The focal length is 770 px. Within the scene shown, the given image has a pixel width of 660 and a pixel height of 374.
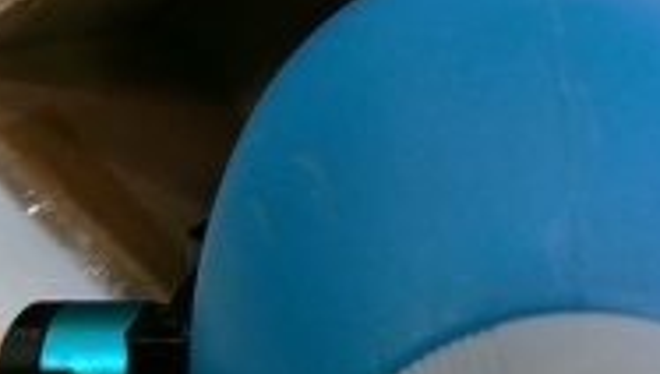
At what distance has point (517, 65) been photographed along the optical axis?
82mm

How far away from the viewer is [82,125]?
5.94 inches

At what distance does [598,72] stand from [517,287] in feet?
0.084

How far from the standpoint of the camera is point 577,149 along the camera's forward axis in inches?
3.06

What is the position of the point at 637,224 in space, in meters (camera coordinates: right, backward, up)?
(0.032, -0.076, -0.004)

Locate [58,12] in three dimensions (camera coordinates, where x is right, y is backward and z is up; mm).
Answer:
(-46, -139, 30)

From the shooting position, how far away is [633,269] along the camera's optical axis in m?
0.075

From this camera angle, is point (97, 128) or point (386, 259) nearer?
point (386, 259)

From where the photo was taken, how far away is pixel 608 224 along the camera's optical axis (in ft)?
0.248

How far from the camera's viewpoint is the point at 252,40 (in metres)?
0.281

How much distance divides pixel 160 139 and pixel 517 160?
123mm

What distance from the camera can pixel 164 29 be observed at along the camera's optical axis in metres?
0.272

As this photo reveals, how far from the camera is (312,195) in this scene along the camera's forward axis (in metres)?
0.084

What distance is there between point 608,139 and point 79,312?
75mm

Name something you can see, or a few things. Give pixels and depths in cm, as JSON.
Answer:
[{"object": "bottle", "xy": [527, 227], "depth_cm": 7.6}]

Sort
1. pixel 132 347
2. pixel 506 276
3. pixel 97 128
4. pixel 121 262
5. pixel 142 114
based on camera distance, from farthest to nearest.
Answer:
pixel 142 114
pixel 97 128
pixel 121 262
pixel 132 347
pixel 506 276

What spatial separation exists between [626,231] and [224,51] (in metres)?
0.224

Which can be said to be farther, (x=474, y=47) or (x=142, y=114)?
(x=142, y=114)
